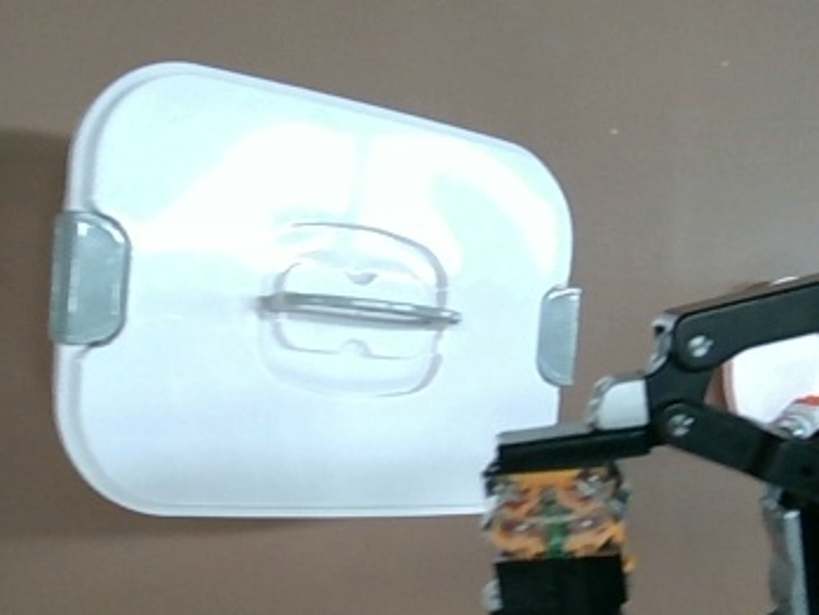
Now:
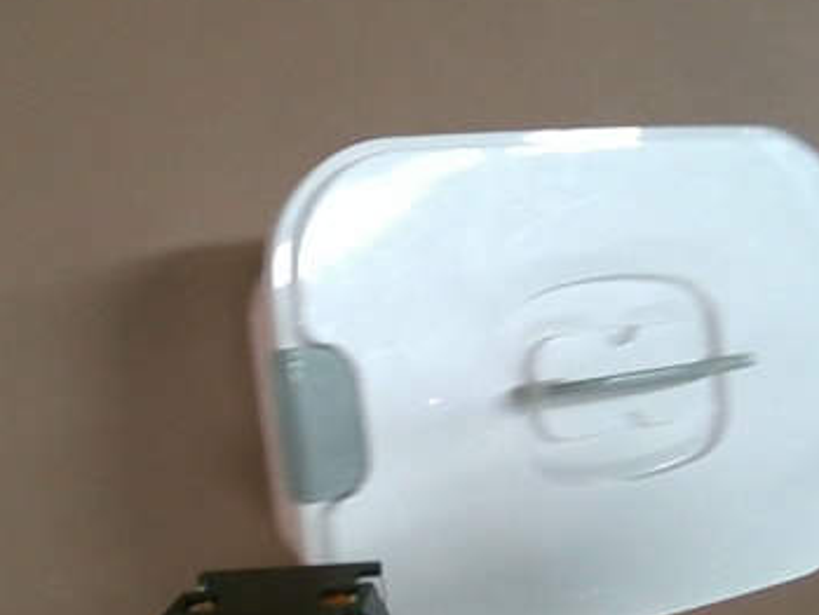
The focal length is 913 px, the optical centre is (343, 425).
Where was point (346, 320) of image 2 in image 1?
[128, 200]
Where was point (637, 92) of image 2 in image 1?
[447, 105]
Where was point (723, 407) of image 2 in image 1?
[436, 357]
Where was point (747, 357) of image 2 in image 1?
[464, 323]
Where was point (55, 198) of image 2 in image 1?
out of view
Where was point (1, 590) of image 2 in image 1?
out of view
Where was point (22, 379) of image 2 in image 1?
out of view
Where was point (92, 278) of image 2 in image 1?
out of view
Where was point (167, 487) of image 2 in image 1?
out of view
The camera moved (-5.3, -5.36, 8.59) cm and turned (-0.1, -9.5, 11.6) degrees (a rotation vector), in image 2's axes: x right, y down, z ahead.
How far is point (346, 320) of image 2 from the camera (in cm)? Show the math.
Same point in image 1: (128, 200)
Lens distortion: small
With the camera's turn undone = (128, 200) rotated by (0.1, 9.5, -11.6) degrees = (243, 236)
Parallax in x = 243 - 346 = -103 px
Pixels from centre = 243 - 343 = -100 px
Depth = (focal length · move right - pixels from centre · move ahead) / parallax = (913 · (-5.3) - (-100) · 8.59) / (-103) = (-4838.9 - (-859)) / (-103) = -3979.9 / (-103) = 38.6 cm
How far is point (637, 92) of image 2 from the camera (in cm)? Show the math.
Same point in image 1: (447, 105)
Lens distortion: small
With the camera's turn undone = (447, 105) rotated by (0.1, 9.5, -11.6) degrees = (534, 64)
Parallax in x = 534 - 637 = -103 px
Pixels from centre = 534 - 343 = 191 px
Depth = (focal length · move right - pixels from centre · move ahead) / parallax = (913 · (-5.3) - 191 · 8.59) / (-103) = (-4838.9 - 1640.69) / (-103) = -6479.59 / (-103) = 62.9 cm
